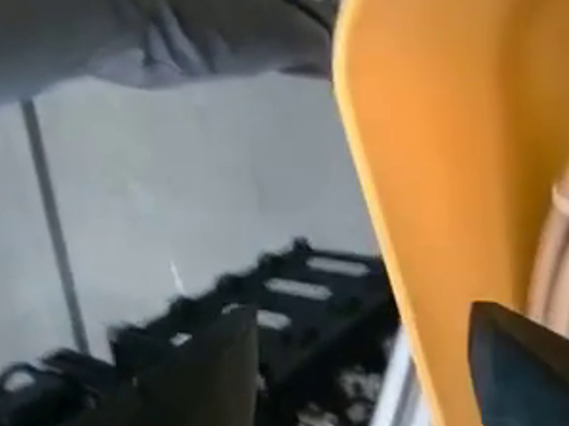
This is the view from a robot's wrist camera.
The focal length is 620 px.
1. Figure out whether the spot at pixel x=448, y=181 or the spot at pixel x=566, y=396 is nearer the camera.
The spot at pixel x=566, y=396.
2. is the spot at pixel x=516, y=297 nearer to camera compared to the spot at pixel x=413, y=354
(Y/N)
N.
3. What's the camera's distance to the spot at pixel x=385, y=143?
0.110 meters.
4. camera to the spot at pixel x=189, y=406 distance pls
0.068 meters.
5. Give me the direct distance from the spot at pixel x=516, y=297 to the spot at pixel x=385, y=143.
0.052 meters.
